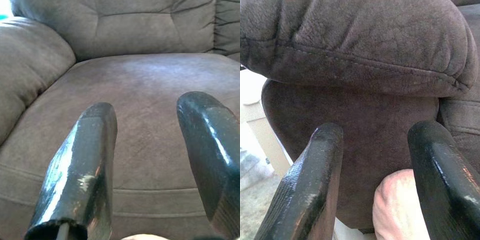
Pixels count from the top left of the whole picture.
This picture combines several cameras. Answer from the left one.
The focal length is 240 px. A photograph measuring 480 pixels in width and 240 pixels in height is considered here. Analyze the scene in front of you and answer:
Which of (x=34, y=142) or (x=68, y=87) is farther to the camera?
(x=68, y=87)

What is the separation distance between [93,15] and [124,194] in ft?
1.808

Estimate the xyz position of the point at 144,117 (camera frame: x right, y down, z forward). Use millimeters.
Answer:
(36, -4, 351)

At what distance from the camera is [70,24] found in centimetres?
67.6

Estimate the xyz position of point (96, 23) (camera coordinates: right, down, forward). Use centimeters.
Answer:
(-7.1, -28.6, 67.8)

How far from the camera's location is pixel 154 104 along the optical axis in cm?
37.1

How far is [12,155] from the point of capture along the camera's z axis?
0.333 m

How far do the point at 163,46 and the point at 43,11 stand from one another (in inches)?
14.44

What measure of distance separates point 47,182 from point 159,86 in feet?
1.218

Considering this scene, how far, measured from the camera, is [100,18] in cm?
67.7

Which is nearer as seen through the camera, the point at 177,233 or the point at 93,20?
the point at 177,233

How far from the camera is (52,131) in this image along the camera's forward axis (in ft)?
1.157

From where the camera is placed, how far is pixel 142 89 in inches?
16.24

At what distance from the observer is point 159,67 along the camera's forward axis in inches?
19.71

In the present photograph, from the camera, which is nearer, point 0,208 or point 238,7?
point 0,208

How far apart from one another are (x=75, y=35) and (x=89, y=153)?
687 mm

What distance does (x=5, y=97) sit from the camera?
35.6cm
